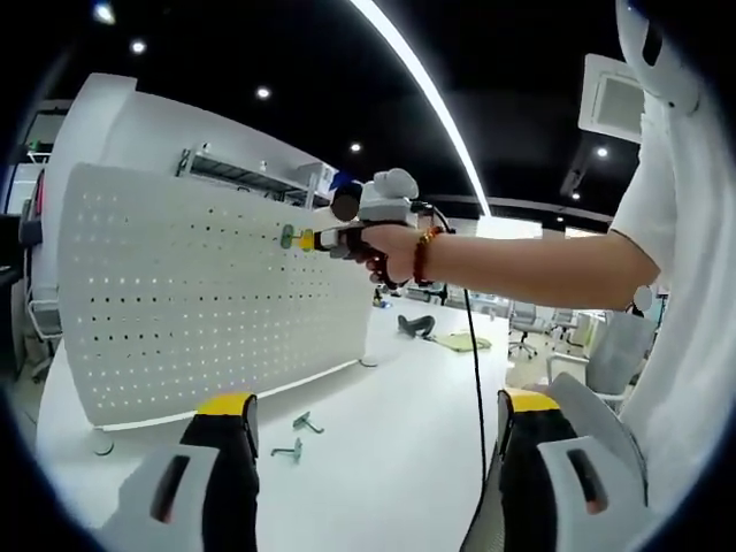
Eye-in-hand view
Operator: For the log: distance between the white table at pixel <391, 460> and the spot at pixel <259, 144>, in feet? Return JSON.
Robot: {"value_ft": 11.3}
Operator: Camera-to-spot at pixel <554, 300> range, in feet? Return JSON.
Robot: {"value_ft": 0.6}
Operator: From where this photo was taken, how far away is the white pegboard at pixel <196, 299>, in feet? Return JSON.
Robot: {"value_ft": 0.9}
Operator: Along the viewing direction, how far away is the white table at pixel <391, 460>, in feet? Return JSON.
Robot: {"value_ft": 1.0}
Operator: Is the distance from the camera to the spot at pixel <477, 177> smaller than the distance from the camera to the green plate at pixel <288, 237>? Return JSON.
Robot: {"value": false}
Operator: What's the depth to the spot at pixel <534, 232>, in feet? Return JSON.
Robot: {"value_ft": 16.2}
